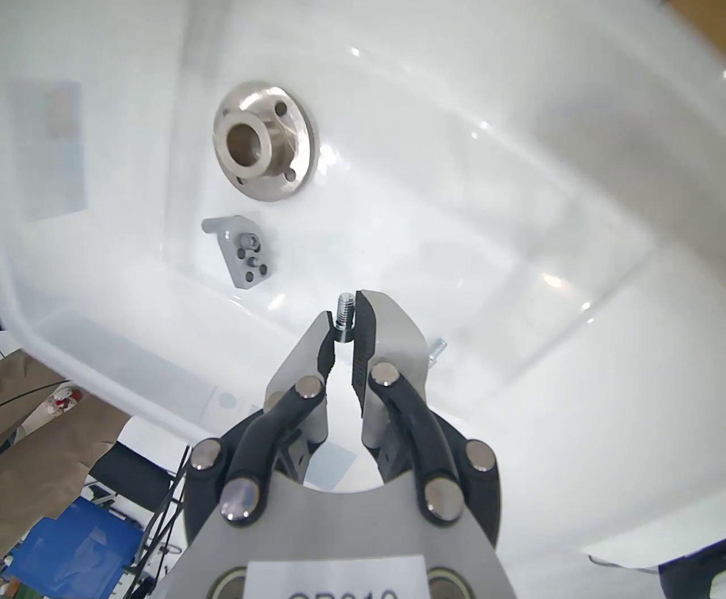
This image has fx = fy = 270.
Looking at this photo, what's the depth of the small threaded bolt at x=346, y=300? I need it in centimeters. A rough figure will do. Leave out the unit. 12
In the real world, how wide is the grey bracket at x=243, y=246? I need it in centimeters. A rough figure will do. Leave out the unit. 3
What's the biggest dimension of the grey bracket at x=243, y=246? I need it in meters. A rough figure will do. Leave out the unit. 0.05
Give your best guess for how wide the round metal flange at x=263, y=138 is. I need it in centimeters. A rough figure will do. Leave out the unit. 5
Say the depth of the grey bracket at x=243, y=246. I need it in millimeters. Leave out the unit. 177
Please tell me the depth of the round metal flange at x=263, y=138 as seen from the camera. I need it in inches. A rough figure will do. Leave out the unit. 5
